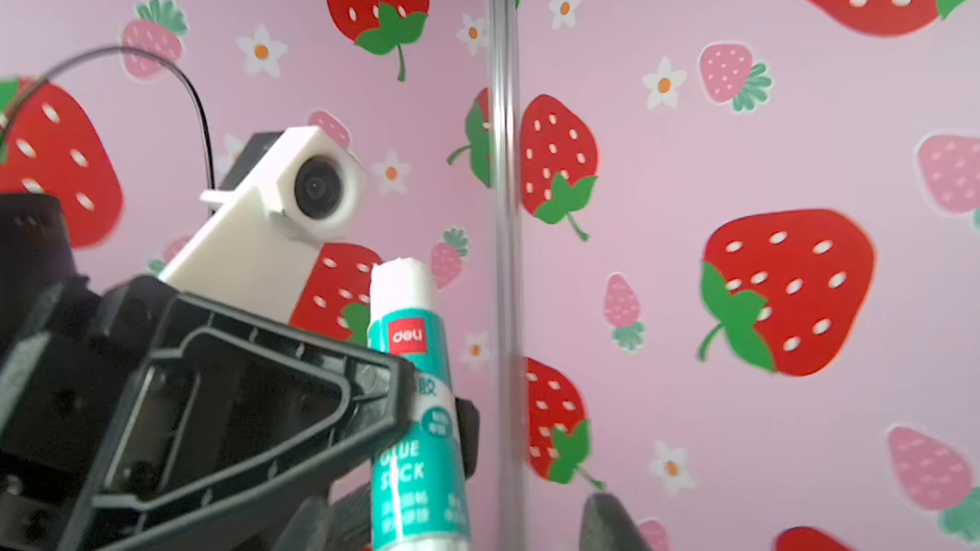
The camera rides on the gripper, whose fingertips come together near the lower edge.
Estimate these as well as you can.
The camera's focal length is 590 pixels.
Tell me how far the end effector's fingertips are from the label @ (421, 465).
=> 1.9 cm
